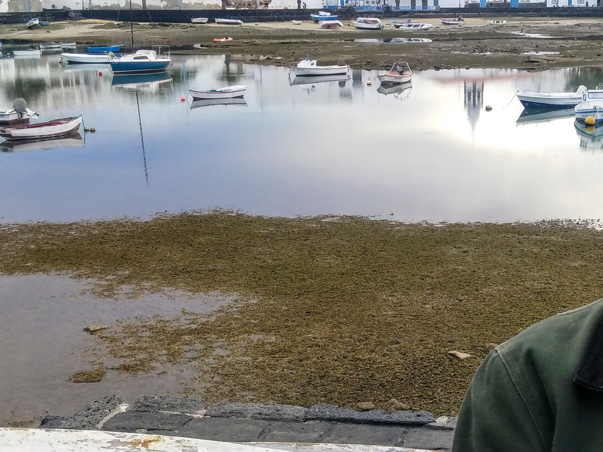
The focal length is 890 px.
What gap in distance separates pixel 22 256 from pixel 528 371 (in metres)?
16.3

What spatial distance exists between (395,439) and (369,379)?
214 centimetres

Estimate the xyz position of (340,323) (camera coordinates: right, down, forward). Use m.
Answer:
(0.52, 1.30, 11.87)

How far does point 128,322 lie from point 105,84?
42352 millimetres

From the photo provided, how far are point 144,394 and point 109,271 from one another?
5.78m

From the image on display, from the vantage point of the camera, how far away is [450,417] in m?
8.19

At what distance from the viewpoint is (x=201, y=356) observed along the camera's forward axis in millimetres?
11094

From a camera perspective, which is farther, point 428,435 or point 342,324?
point 342,324

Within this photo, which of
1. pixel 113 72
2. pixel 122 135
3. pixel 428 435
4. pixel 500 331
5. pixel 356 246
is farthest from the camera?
pixel 113 72

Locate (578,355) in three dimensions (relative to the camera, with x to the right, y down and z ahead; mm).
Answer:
(539, 251, 1672)

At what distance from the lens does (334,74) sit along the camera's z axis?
166 ft

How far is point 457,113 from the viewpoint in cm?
3747

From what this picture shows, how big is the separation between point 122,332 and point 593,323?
11.0 m

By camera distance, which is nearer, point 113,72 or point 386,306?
point 386,306

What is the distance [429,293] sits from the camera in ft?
42.9

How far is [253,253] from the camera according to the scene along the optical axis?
16.3 meters

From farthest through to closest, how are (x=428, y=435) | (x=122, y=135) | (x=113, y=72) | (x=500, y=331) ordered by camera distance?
(x=113, y=72) > (x=122, y=135) > (x=500, y=331) > (x=428, y=435)

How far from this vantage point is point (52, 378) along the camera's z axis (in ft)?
35.6

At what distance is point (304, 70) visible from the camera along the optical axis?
50.1 metres

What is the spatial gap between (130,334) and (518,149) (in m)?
19.1

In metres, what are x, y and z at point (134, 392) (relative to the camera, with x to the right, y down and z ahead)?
(-1.84, 1.86, 10.12)

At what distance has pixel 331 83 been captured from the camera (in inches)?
1956
